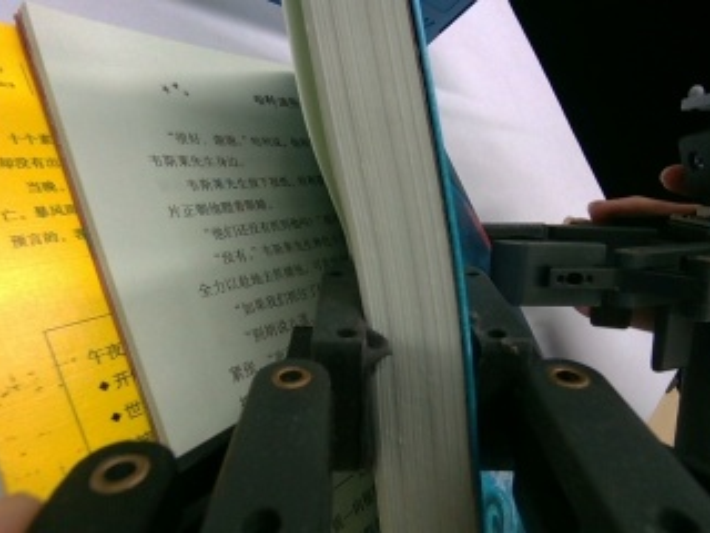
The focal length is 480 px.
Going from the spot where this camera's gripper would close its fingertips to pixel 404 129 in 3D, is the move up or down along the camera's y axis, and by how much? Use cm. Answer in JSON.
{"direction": "up", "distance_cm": 2.9}

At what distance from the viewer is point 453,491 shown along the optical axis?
79 mm

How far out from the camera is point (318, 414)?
6.2cm

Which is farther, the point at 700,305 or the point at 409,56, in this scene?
the point at 700,305

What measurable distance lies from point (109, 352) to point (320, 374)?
49mm

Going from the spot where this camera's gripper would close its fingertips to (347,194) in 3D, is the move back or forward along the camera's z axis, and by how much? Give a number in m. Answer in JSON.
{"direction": "back", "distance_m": 0.028}

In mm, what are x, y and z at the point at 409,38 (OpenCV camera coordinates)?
(9, -37, 77)

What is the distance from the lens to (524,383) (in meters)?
0.071

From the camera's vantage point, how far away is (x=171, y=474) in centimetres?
5.5

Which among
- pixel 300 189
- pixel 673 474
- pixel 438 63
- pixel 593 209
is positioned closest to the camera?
pixel 673 474

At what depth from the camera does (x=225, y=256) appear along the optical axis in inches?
4.69

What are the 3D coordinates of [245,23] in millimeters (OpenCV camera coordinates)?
(-45, -100, 197)

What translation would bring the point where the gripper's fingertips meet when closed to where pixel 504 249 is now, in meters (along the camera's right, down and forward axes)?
(0.044, -0.013, 0.067)

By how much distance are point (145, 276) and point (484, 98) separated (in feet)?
1.042

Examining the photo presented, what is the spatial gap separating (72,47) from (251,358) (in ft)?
0.269

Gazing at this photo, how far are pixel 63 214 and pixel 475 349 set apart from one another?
3.33 inches

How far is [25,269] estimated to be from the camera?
89 mm

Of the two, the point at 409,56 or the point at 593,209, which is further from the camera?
the point at 593,209

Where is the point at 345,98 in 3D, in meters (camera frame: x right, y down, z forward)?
(-0.002, -0.028, 0.082)

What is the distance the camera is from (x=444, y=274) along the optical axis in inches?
3.12

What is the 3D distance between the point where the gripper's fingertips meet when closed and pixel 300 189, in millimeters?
49

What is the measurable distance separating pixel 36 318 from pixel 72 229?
2.0 cm

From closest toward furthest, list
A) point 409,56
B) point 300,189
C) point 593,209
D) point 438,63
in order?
point 409,56
point 300,189
point 593,209
point 438,63

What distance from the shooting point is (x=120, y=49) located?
0.115 metres

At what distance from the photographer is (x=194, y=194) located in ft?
0.391

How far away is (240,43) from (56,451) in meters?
0.162
